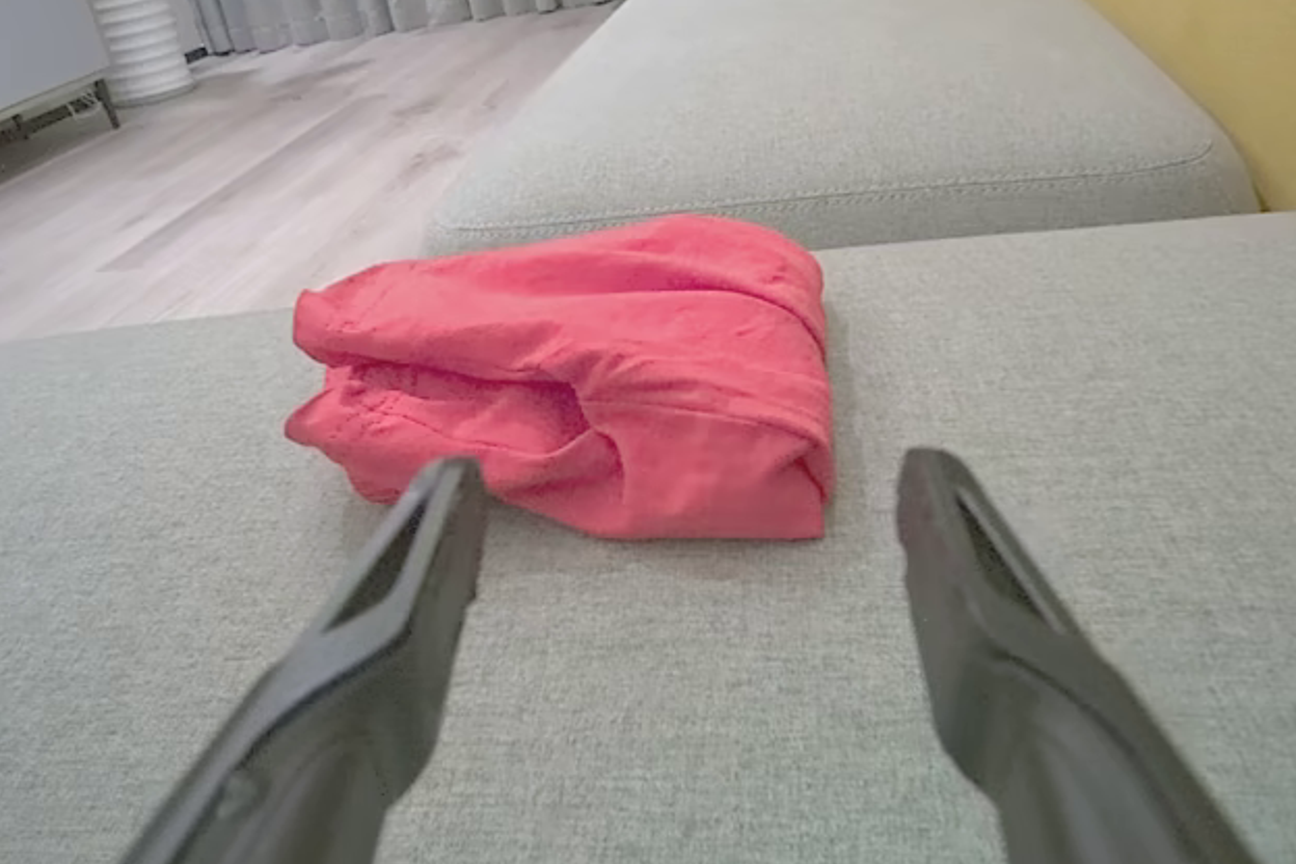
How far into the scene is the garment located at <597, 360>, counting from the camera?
Estimated at 26.6 centimeters.
